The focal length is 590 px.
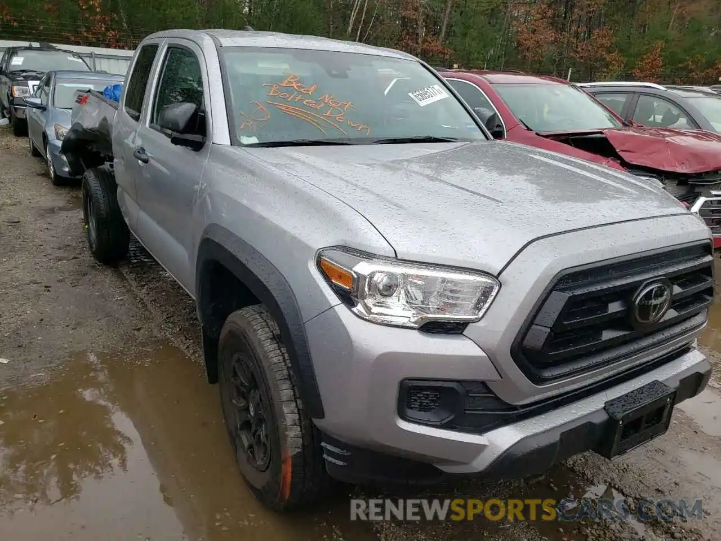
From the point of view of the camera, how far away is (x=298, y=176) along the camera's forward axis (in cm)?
231

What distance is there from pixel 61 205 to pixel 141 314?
3.73 meters

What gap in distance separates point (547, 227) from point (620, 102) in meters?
6.79

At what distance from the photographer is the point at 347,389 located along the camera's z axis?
1.83 metres

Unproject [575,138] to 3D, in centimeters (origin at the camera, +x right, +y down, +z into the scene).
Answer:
(209, -128, 572)

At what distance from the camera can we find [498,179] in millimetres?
2459

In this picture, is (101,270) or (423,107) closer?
(423,107)

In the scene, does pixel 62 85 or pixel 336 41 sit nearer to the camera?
pixel 336 41

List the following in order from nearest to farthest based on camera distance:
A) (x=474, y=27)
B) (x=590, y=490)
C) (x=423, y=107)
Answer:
(x=590, y=490) < (x=423, y=107) < (x=474, y=27)

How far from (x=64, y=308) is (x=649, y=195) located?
3.95 metres

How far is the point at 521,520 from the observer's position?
2.48m

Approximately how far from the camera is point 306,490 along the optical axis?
220cm

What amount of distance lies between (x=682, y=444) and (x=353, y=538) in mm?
1838

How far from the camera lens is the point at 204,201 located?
8.91 ft

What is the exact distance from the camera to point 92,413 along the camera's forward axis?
123 inches

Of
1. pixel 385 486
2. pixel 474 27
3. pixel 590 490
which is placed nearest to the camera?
pixel 385 486

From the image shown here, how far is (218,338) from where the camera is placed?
2.80m

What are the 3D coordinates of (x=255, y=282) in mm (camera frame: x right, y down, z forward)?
(-393, 43, 2203)

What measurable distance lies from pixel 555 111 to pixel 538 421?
16.9 feet

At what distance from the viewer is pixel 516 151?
122 inches

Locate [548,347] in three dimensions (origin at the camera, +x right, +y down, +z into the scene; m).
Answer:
(0.60, 0.25, 1.87)

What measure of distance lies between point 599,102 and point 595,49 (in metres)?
31.4

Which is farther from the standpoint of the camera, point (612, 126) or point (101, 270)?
point (612, 126)
